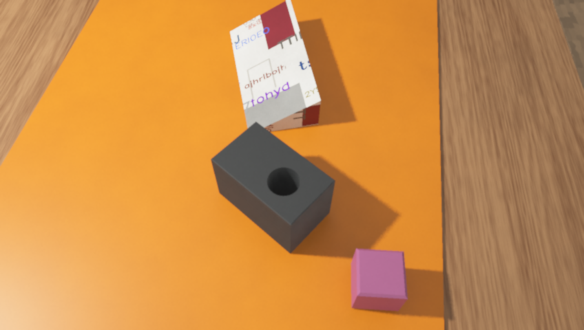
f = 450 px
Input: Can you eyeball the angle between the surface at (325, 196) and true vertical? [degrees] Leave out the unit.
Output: 0
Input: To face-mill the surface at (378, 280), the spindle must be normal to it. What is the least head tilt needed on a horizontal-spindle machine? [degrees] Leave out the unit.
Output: 90
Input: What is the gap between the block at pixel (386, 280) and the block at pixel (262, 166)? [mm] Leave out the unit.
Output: 30
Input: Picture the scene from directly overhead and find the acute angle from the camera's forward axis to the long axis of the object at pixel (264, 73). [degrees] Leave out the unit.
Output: 12
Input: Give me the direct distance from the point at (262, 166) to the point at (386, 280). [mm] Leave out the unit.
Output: 89
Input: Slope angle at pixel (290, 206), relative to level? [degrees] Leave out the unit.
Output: 0
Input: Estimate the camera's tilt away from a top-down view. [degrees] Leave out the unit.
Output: 33
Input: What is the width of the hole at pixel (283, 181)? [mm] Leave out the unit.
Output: 18
